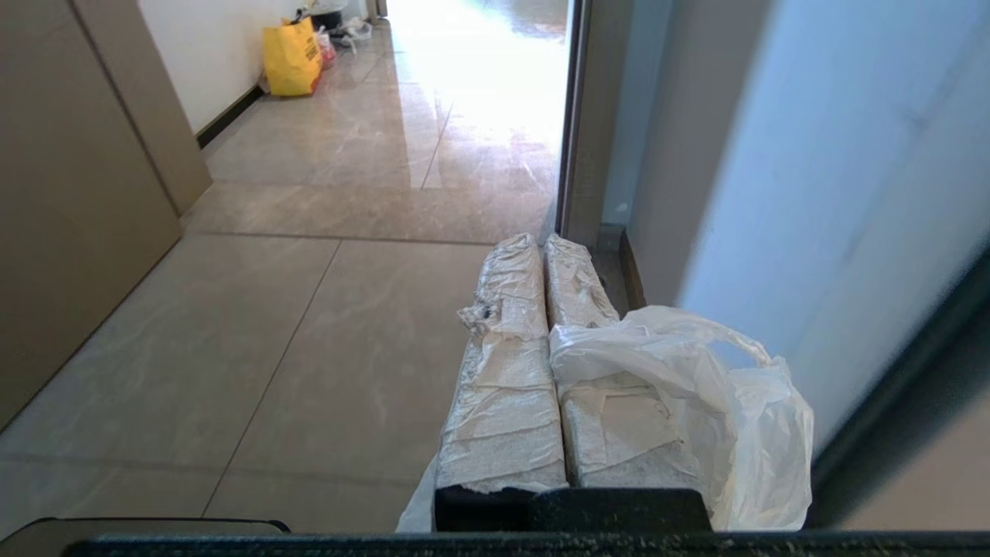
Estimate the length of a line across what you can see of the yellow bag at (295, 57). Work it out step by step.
True size: about 21.4 cm
Edge pixels: (264, 60), (319, 55)
Apparent size = sqrt((319 - 264)^2 + (60 - 55)^2) = 55 px
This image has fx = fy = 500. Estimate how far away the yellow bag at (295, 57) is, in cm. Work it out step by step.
Depth = focal length * true size / apparent size = 500 * 21.4 / 55 = 194.5 cm
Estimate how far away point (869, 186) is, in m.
0.38
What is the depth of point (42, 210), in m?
0.91
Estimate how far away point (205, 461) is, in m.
0.81
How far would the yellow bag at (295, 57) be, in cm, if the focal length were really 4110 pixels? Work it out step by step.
Depth = focal length * true size / apparent size = 4110 * 21.4 / 55 = 1599.2 cm
